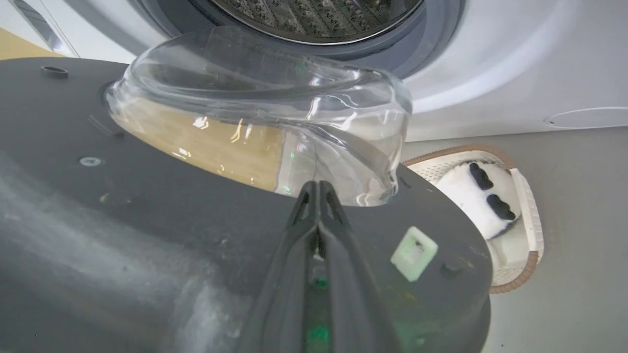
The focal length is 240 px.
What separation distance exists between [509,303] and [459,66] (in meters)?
0.45

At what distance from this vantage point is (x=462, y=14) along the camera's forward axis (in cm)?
21.0

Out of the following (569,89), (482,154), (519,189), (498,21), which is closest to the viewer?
(498,21)

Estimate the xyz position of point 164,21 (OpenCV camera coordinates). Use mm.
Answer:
(-175, -179, 275)

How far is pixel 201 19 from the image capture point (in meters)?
0.32

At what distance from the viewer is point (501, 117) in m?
0.37

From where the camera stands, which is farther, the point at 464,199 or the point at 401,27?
the point at 464,199

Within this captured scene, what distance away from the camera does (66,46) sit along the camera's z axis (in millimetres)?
349

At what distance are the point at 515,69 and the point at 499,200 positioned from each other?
0.23 metres

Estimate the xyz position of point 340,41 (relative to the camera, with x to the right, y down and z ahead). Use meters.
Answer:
(0.045, -0.223, 0.402)

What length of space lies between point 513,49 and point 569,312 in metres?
0.44

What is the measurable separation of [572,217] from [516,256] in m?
0.11

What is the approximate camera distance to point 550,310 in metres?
0.39

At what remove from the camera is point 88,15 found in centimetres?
26.6

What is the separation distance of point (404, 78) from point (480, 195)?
24.5cm

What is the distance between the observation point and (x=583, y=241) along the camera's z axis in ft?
1.22

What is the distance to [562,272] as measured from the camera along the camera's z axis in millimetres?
387

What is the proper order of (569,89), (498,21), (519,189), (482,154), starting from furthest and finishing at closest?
(482,154), (519,189), (569,89), (498,21)

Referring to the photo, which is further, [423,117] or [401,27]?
[423,117]

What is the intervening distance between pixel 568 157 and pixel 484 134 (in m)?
0.14

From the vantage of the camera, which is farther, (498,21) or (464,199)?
(464,199)

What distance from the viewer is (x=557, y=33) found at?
189mm

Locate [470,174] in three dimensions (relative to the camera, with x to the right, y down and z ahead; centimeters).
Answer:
(28.0, 0.0, 42.5)
